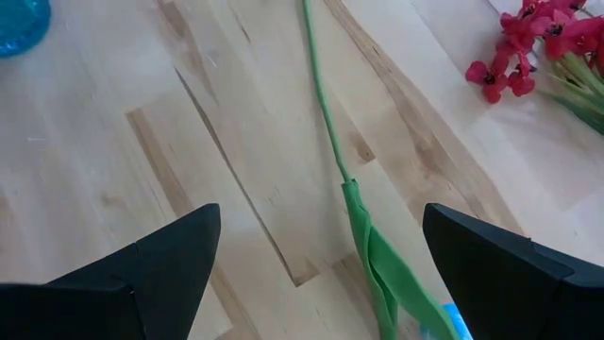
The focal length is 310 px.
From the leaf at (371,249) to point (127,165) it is 0.164 m.
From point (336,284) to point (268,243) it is 0.050 m.
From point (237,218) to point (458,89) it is 0.179 m.
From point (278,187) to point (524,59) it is 0.176 m.
